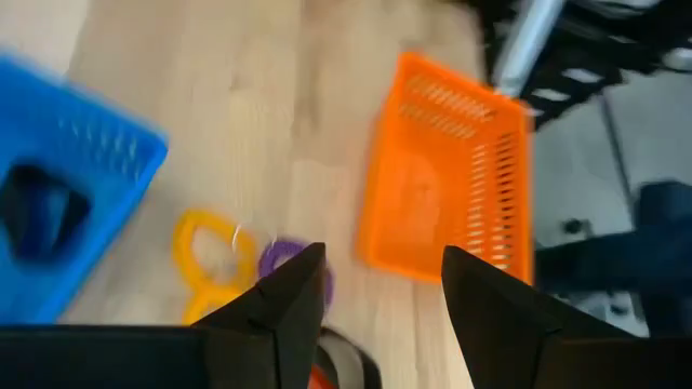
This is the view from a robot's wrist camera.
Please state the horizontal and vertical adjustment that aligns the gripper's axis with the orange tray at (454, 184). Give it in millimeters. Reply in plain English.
The alignment correction needed for the orange tray at (454, 184) in the gripper frame is 98 millimeters right and 54 millimeters down.
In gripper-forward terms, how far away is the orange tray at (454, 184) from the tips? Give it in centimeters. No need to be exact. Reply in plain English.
Only counting the approach direction, the orange tray at (454, 184) is forward of the fingertip plane by 25 centimeters.
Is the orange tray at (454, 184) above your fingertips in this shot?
Yes.
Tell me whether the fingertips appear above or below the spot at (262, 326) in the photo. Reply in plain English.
In the photo, the fingertips are above the spot at (262, 326).
